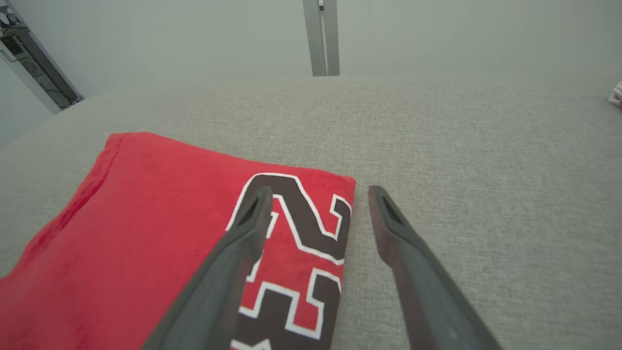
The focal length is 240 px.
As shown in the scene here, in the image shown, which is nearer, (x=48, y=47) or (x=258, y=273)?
(x=258, y=273)

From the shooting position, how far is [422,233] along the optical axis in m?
0.16

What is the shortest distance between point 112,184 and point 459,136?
28.8cm

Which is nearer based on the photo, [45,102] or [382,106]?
[382,106]

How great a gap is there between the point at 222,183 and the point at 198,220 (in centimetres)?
2.9

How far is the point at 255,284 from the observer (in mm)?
119

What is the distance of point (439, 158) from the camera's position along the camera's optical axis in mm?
201

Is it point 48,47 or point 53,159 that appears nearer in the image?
point 53,159

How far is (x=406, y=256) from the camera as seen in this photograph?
0.07m

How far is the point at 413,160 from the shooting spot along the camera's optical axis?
0.20 m

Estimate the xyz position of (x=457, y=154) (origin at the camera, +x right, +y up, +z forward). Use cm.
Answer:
(12.5, 1.7, 20.2)

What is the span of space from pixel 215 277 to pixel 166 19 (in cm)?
83.9

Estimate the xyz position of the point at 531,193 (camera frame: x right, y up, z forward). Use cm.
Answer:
(16.0, -1.4, 16.7)

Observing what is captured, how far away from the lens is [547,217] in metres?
0.15

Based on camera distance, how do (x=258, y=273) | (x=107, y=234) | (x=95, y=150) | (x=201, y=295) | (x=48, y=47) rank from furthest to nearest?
(x=48, y=47) > (x=95, y=150) > (x=107, y=234) > (x=258, y=273) > (x=201, y=295)

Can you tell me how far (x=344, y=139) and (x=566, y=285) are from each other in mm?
181

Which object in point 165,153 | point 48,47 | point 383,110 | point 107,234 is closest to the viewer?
point 107,234

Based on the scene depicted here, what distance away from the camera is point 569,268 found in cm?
13.1

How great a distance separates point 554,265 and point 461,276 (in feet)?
0.18

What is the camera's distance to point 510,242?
0.15 metres

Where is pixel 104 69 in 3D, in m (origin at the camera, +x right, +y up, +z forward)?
(-0.727, 0.371, 0.820)

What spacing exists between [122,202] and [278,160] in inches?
4.77

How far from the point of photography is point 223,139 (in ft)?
0.85
